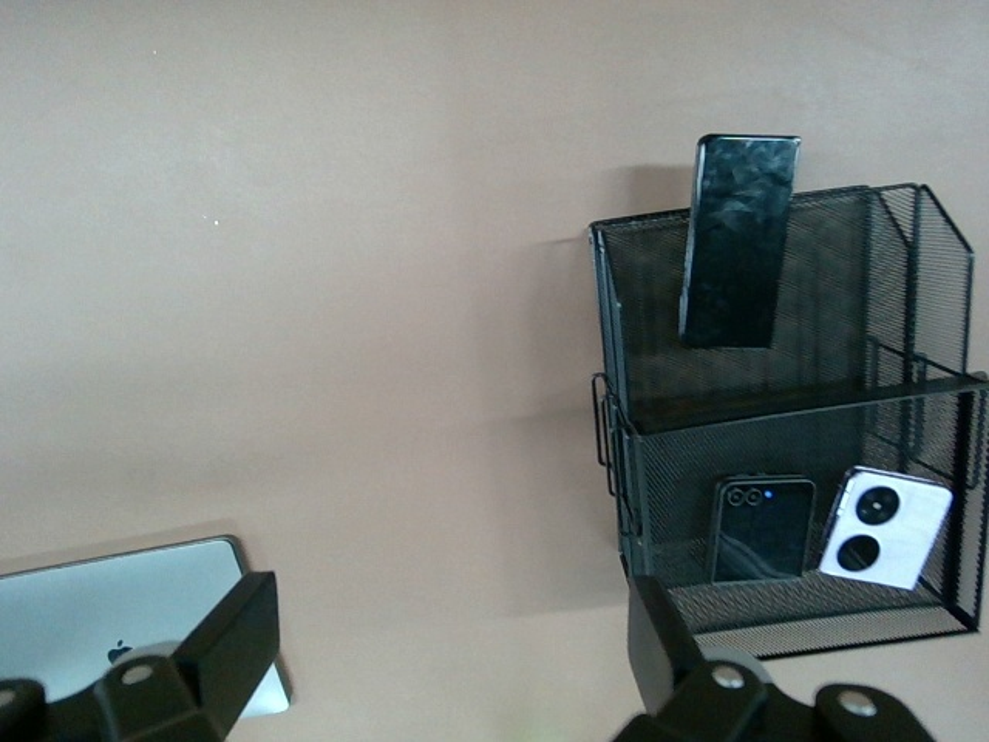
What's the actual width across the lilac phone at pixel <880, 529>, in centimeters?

8

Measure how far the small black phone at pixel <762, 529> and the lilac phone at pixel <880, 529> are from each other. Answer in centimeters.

8

